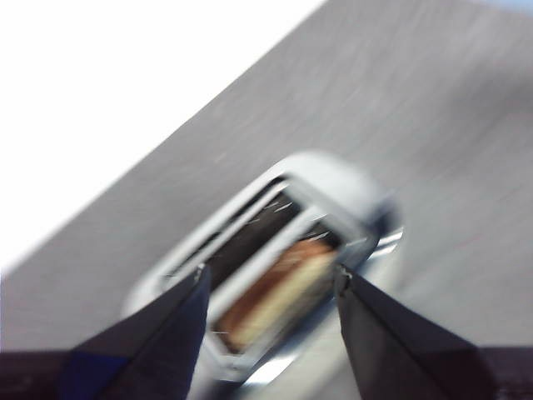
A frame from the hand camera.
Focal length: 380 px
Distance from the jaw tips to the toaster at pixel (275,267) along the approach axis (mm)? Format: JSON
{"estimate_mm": 125}
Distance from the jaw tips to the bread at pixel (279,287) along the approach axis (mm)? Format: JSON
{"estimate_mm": 115}
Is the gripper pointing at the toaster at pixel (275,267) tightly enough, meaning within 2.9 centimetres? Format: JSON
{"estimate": false}
